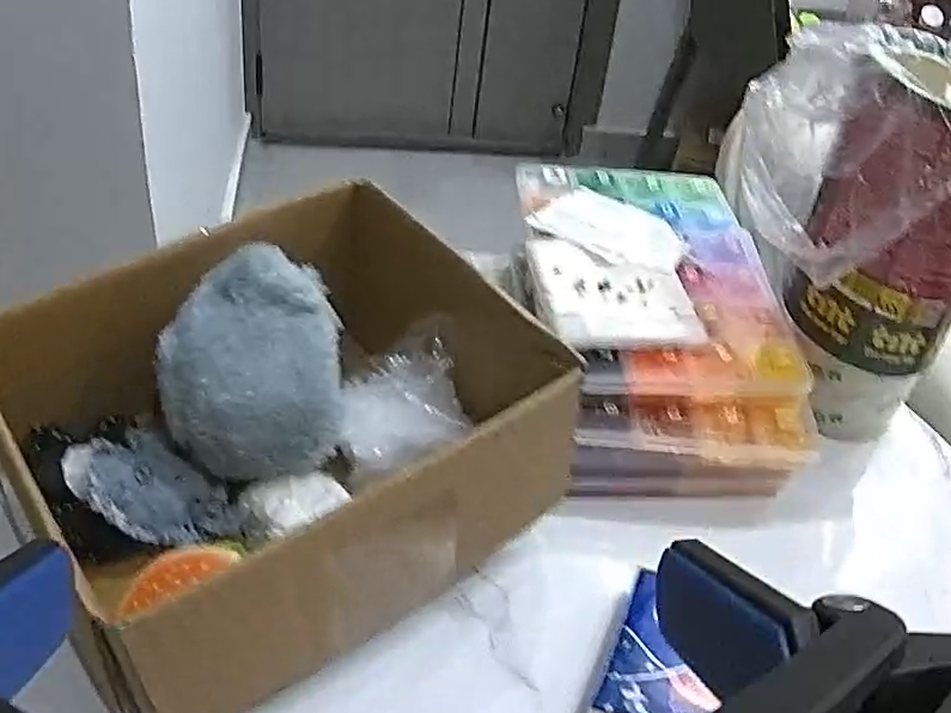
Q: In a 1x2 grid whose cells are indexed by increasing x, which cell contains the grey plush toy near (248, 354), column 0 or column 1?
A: column 0
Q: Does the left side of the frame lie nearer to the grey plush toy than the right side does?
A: yes
